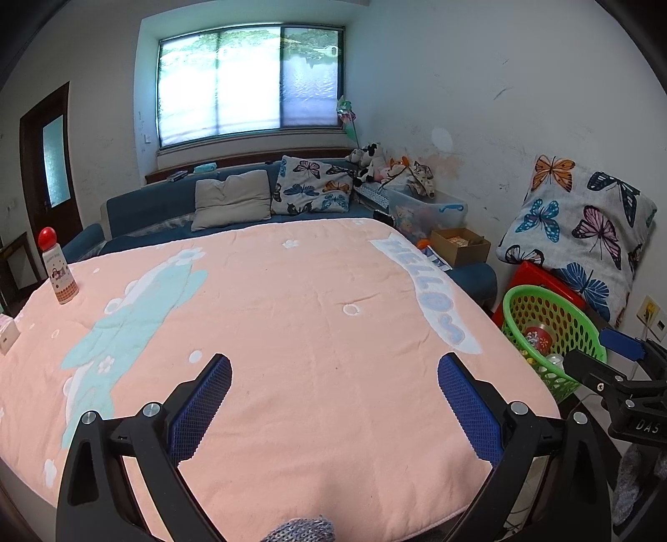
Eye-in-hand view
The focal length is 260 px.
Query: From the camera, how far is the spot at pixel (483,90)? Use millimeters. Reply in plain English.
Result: About 847 mm from the camera.
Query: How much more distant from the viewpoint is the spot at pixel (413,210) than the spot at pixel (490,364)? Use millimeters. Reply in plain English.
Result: 983 mm more distance.
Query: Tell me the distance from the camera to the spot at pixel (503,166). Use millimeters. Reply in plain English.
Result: About 929 mm from the camera.
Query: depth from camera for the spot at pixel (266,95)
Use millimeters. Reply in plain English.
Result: Approximately 2111 mm.
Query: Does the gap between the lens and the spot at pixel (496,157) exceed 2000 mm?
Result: nope
